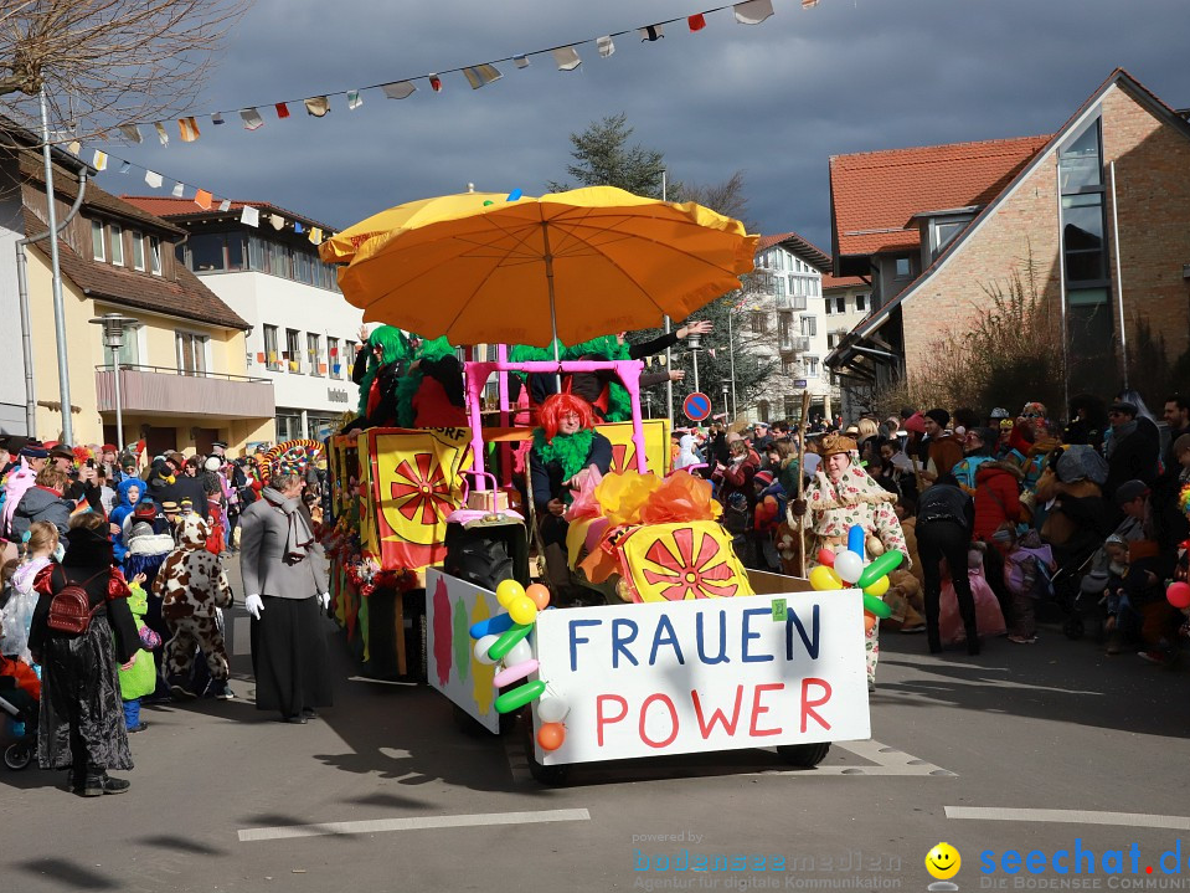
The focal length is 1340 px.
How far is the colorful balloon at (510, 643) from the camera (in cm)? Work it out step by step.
Edge pixels: (491, 660), (530, 623)
Physical span: about 25.0 cm
Span in the image = sqrt((530 - 491)^2 + (660 - 623)^2) = 54 px
Distance from the camera = focal length * physical span / span in the image = 1340 * 25.0 / 54 = 620.4 cm
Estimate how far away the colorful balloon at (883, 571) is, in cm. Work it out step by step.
Edge pixels: (856, 585), (902, 553)
Physical span: about 27.6 cm
Span in the image = sqrt((902 - 856)^2 + (585 - 553)^2) = 56 px
Distance from the camera = focal length * physical span / span in the image = 1340 * 27.6 / 56 = 660.4 cm
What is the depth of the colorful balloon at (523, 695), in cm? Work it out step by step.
Edge pixels: (495, 708), (547, 683)
Physical span: about 26.2 cm
Span in the image = sqrt((547 - 495)^2 + (708 - 683)^2) = 58 px
Distance from the camera = focal length * physical span / span in the image = 1340 * 26.2 / 58 = 605.3 cm
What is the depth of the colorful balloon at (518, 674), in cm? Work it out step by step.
Edge pixels: (493, 683), (538, 661)
Physical span: about 23.1 cm
Span in the image = sqrt((538 - 493)^2 + (683 - 661)^2) = 50 px
Distance from the camera = focal length * physical span / span in the image = 1340 * 23.1 / 50 = 619.1 cm
